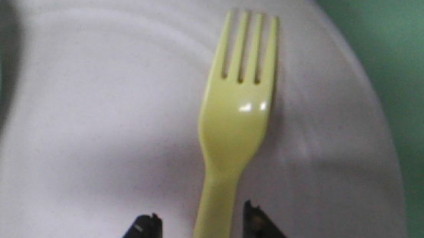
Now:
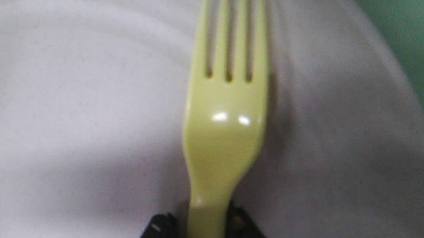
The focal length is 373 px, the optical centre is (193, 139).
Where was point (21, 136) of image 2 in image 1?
[56, 120]
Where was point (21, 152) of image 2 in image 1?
[54, 134]
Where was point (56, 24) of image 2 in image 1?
[95, 29]
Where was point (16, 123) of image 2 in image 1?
[53, 109]
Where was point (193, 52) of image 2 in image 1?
[206, 57]
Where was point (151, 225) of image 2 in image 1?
on the gripper
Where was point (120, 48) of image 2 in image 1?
[146, 51]
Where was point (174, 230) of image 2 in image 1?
on the gripper
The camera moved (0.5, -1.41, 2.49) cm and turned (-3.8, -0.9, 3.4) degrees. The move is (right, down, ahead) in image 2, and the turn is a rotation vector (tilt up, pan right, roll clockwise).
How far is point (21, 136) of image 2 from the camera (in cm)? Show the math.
In image 1: (56, 120)
Lens distortion: small
Without the rotation = (56, 120) rotated by (3.8, 0.9, -3.4) degrees = (60, 103)
Parallax in x = 60 − 21 = 39 px
Pixels from centre = 60 − 193 = -133 px
Depth = (focal length × move right − pixels from centre × move ahead) / parallax = (373 × 0.5 − (-133) × 2.49) / 39 = (186.5 − (-331.17)) / 39 = 517.67 / 39 = 13.3 cm
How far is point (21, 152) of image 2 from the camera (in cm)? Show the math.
In image 1: (54, 134)
Lens distortion: small
Without the rotation = (54, 134) rotated by (3.8, 0.9, -3.4) degrees = (60, 117)
Parallax in x = 60 − 21 = 39 px
Pixels from centre = 60 − 193 = -133 px
Depth = (focal length × move right − pixels from centre × move ahead) / parallax = (373 × 0.5 − (-133) × 2.49) / 39 = (186.5 − (-331.17)) / 39 = 517.67 / 39 = 13.3 cm
